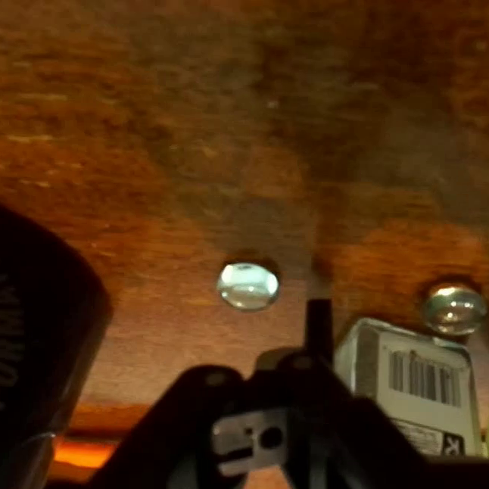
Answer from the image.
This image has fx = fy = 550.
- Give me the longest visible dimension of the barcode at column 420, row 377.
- roughly 2.1 cm
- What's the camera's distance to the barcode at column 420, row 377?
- roughly 16.1 cm
